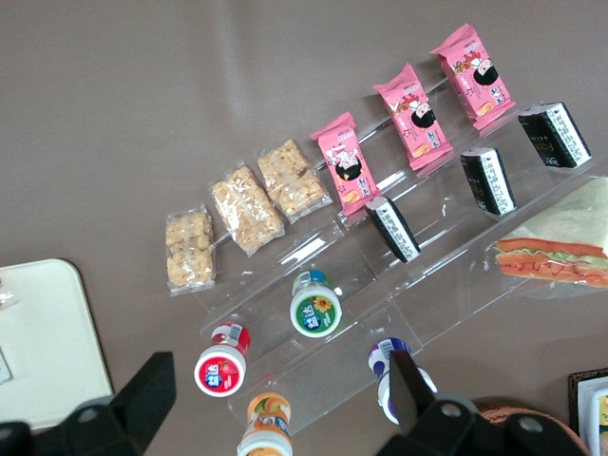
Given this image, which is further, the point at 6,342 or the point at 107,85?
the point at 6,342

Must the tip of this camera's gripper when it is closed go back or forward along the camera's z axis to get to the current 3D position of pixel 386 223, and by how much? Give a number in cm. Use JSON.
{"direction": "forward", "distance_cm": 25.3}

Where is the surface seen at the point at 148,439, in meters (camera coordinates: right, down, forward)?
(-0.052, 0.068, 0.117)

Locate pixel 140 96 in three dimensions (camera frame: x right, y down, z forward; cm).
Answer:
(-23.7, -18.7, 51.3)

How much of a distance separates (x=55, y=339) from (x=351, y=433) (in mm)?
498

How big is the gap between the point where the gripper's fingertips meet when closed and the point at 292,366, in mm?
331

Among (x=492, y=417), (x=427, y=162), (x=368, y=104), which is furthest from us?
(x=492, y=417)

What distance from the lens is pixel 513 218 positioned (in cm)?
41.7

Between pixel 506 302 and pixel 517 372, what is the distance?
0.410ft

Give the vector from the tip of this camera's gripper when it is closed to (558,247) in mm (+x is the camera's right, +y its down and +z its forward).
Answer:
(240, -36, 179)

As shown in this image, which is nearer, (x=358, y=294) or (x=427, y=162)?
(x=427, y=162)

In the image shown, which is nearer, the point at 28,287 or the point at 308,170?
the point at 308,170

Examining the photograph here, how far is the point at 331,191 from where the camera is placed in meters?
0.54

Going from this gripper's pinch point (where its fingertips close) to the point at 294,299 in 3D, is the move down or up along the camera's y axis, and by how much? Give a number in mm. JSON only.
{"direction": "down", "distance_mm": 23}

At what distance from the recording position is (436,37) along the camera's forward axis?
0.51m

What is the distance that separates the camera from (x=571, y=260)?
12.95 inches

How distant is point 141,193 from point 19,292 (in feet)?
0.81

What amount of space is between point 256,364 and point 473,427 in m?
0.53

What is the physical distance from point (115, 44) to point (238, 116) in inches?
7.64

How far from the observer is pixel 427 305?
0.57 metres

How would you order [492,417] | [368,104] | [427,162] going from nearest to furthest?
[427,162] < [368,104] < [492,417]

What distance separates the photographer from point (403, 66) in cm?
51.3

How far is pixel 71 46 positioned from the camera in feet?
1.64

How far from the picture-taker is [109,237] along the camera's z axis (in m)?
0.55

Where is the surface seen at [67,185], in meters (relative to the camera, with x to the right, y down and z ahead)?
(-0.352, -0.063, 0.531)

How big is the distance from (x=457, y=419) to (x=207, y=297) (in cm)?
51.2

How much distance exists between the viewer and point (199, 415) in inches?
23.45
